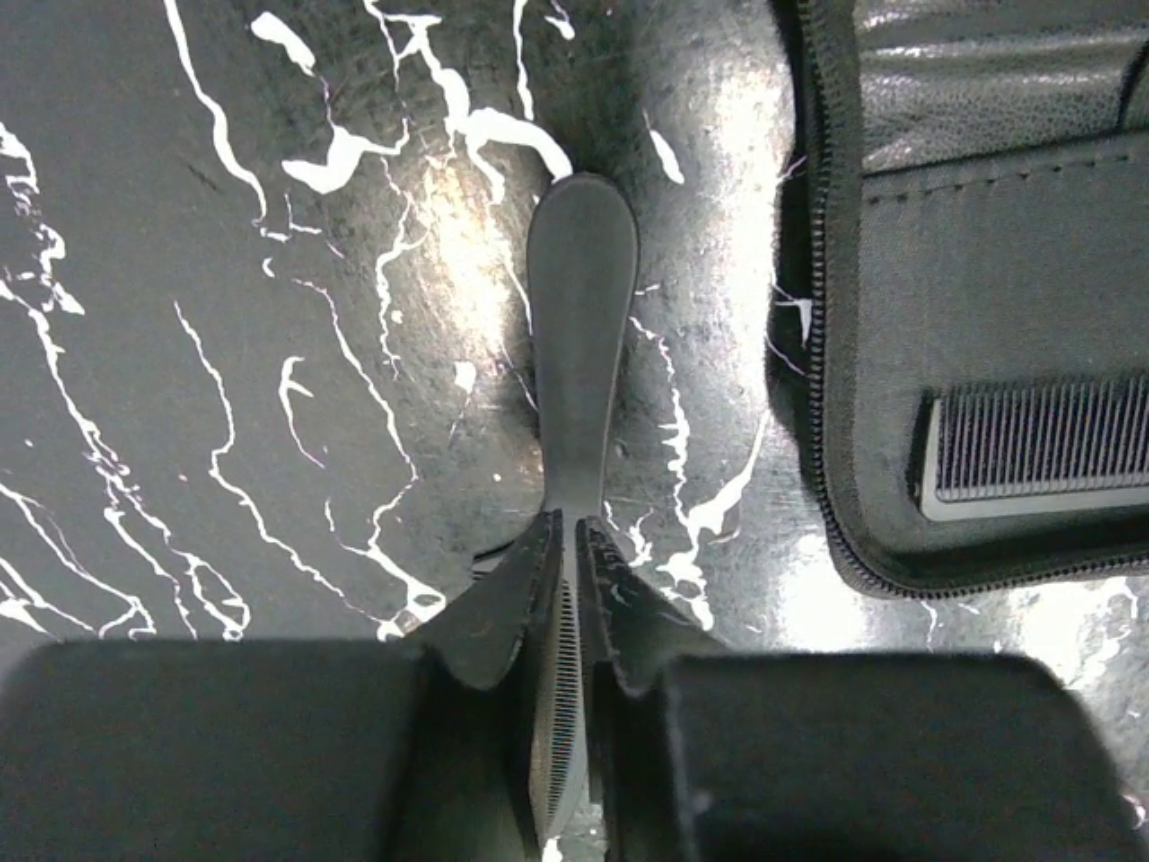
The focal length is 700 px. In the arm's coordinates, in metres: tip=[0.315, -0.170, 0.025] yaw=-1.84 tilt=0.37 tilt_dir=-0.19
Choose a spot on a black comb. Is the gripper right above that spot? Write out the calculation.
Black comb: pixel (1043, 448)
Where the gripper would land: (571, 490)
Error right in the image ≈ 0.091 m
Error up in the image ≈ 0.024 m
Image right, in the arm's axes = (cos(yaw), sin(yaw)) = (cos(-1.84), sin(-1.84)) = (-0.266, -0.964)
Image up, in the arm's axes = (-sin(yaw), cos(yaw)) = (0.964, -0.266)
Move = error right × image right + error up × image up = 0.091 × (-0.266, -0.964) + 0.024 × (0.964, -0.266) = (-0.001, -0.094) m
Goal = tip + move = (0.315, -0.170) + (-0.001, -0.094) = (0.314, -0.264) m
Length of the move = √((-0.001)² + (-0.094)²) = 0.094 m
Lined up (within 0.02 m)? 0.094 ≥ 0.02, so no
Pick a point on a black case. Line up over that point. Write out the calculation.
Black case: pixel (972, 234)
Where the gripper would land: (571, 490)
Error right in the image ≈ 0.070 m
Error up in the image ≈ 0.063 m
Image right, in the arm's axes = (cos(yaw), sin(yaw)) = (cos(-1.84), sin(-1.84)) = (-0.266, -0.964)
Image up, in the arm's axes = (-sin(yaw), cos(yaw)) = (0.964, -0.266)
Move = error right × image right + error up × image up = 0.070 × (-0.266, -0.964) + 0.063 × (0.964, -0.266) = (0.042, -0.084) m
Goal = tip + move = (0.315, -0.170) + (0.042, -0.084) = (0.357, -0.254) m
Length of the move = √(0.042² + (-0.084)²) = 0.094 m
Already lined up (within 0.02 m)? 0.094 ≥ 0.02, so no
